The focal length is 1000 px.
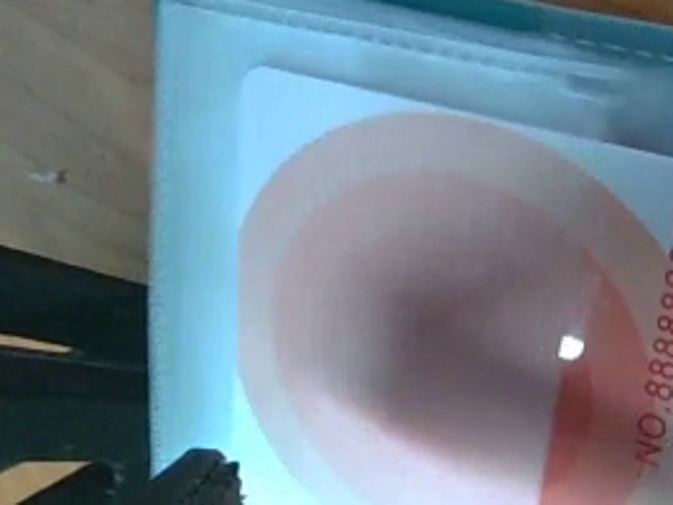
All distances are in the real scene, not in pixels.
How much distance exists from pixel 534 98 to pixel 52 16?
102 millimetres

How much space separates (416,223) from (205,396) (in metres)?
0.04

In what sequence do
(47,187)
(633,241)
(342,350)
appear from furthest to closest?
1. (47,187)
2. (342,350)
3. (633,241)

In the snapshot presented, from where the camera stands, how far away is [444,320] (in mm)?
101

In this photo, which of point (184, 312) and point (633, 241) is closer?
point (633, 241)

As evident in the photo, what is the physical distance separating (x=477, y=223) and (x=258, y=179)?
0.03 meters

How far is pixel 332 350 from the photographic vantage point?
4.37 inches

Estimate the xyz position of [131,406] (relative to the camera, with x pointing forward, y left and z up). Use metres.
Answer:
(0.128, 0.025, -0.019)

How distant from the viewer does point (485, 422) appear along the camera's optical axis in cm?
10.2

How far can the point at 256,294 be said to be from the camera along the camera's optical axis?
115 millimetres

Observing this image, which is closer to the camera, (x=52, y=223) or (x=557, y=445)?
(x=557, y=445)

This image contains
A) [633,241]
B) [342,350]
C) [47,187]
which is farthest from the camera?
[47,187]

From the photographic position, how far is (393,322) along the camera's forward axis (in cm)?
10.5

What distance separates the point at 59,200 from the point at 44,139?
0.42 inches

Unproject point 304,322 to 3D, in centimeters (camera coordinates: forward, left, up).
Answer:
(11.2, 0.3, -0.8)

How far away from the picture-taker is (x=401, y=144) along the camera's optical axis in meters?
0.10

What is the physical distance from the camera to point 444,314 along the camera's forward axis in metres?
0.10

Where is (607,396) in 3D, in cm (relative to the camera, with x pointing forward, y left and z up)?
(9.4, -2.6, -1.4)

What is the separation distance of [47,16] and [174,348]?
0.229 feet

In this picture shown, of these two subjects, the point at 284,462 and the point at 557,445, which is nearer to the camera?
the point at 557,445

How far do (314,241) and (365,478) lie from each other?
0.03 m

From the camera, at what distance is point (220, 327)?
120mm

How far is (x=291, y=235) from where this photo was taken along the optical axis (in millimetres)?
110
